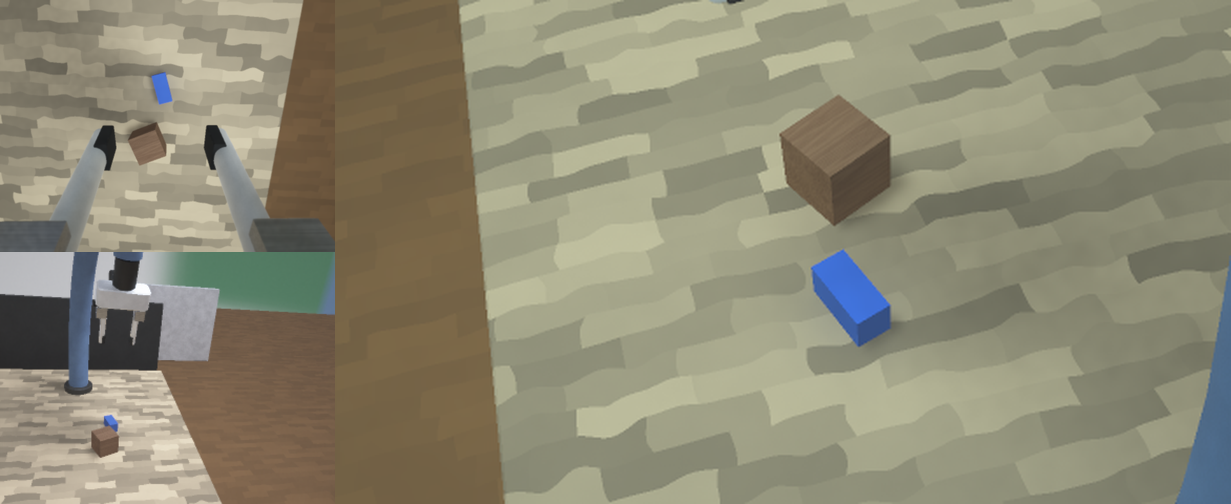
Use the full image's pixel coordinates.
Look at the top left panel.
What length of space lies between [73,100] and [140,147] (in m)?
0.15

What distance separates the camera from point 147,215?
18.17 inches

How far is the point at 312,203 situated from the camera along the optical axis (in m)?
1.26

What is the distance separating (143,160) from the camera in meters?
0.37

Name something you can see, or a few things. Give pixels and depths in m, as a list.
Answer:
- block (162, 88): 0.360 m
- cube (147, 144): 0.363 m

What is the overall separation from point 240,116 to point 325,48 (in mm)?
941

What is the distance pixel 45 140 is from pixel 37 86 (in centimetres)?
10.2

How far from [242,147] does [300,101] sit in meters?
0.88

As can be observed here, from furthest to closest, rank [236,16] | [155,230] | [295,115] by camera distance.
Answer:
[295,115], [155,230], [236,16]

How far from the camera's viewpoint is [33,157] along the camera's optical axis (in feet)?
1.40

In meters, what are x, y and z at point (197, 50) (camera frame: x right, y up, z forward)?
(0.051, 0.129, 0.367)

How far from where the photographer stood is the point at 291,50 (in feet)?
1.20

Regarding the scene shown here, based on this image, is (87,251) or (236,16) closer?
(236,16)

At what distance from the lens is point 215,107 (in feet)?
1.30

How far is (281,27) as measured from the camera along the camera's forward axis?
1.166 ft

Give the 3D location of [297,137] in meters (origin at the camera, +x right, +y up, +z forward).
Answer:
(0.676, -0.059, 1.154)

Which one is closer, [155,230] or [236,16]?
[236,16]

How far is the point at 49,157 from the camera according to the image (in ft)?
1.40
